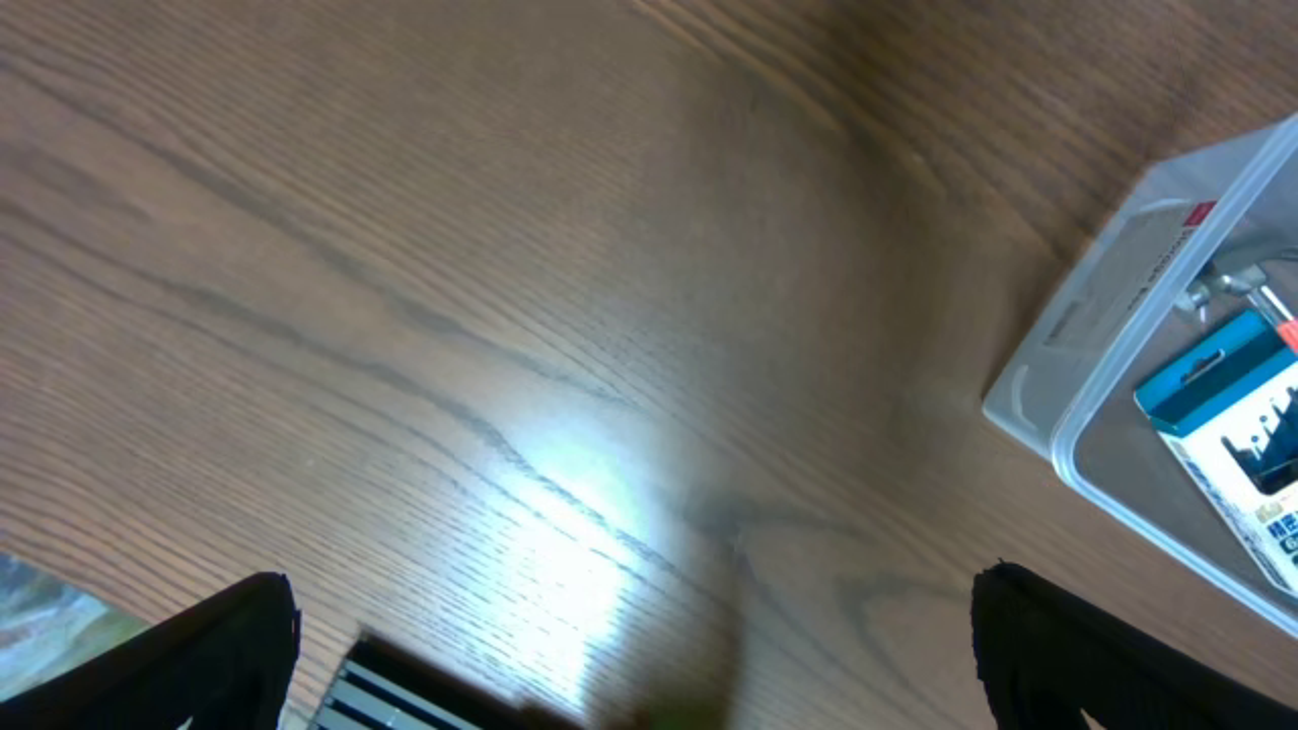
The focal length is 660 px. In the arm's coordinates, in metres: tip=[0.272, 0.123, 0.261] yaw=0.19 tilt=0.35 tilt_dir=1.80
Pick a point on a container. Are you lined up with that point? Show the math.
Container: at (1213, 199)
Spot straight below the gripper: (656, 373)
Gap right in the image ≈ 0.224 m
Gap up in the image ≈ 0.085 m
Image right, in the arm's axes = (cos(yaw), sin(yaw)) = (cos(0.19), sin(0.19)) = (0.982, 0.189)
Image up, in the arm's axes = (-sin(yaw), cos(yaw)) = (-0.189, 0.982)
Move = gap right * image right + gap up * image up = 0.224 * (0.982, 0.189) + 0.085 * (-0.189, 0.982) = (0.204, 0.126) m
New position = tip + move = (0.272, 0.123) + (0.204, 0.126) = (0.476, 0.249) m
Distance to move = sqrt(0.204^2 + 0.126^2) = 0.240 m
Lined up (within 0.02 m)? 0.240 >= 0.02, so no
